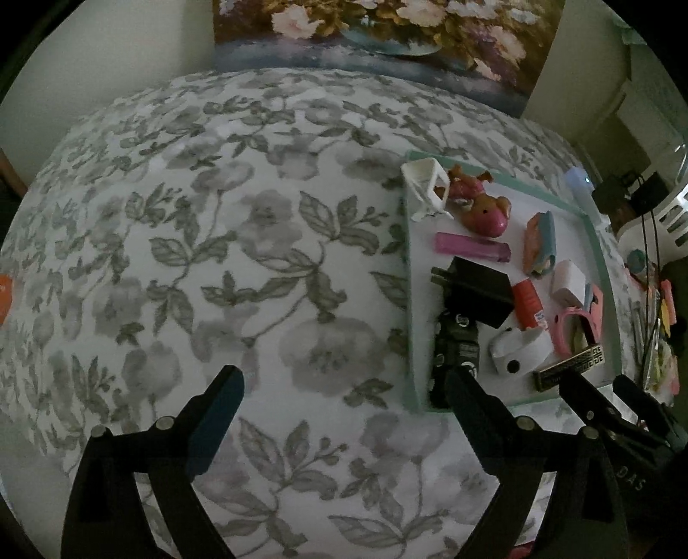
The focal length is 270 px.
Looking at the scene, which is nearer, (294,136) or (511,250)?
(511,250)

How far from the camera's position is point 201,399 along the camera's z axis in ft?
0.265

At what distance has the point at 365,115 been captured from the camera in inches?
10.99

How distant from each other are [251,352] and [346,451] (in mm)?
99

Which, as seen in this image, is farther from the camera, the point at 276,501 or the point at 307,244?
the point at 307,244

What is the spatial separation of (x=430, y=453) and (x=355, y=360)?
3.70 inches

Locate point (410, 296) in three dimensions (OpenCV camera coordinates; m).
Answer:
(0.052, 0.001, 0.200)

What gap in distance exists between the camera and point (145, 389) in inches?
6.30

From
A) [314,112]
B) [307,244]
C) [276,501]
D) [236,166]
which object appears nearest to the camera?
[276,501]

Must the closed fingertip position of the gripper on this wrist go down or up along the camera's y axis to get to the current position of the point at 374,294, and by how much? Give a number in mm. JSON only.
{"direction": "up", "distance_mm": 35}

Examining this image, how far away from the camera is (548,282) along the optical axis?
8.73 inches

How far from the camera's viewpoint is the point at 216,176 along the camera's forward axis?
232 mm

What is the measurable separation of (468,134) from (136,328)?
1.487 feet

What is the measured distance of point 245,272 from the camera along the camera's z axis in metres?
0.201

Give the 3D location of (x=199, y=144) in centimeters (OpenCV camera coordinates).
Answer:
(-17.1, -18.0, 24.4)

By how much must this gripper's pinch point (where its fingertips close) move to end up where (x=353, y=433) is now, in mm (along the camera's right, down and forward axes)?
(8, 63, 38)

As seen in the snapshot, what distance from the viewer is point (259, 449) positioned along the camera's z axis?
15.8 cm

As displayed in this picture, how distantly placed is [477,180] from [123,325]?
350 mm

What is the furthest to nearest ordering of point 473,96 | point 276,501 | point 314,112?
point 473,96
point 314,112
point 276,501

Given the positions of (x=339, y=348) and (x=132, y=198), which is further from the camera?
(x=132, y=198)

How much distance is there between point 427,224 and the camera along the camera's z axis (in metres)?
0.226

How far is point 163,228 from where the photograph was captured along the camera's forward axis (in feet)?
0.681

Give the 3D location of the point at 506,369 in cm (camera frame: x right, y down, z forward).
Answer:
(11.6, 5.3, 15.7)

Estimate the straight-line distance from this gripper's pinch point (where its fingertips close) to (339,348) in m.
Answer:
0.058

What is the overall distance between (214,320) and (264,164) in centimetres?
16.4

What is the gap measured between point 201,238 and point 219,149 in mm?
123

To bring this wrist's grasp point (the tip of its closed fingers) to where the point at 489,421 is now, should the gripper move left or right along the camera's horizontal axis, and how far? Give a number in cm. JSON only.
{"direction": "right", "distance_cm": 4.8}
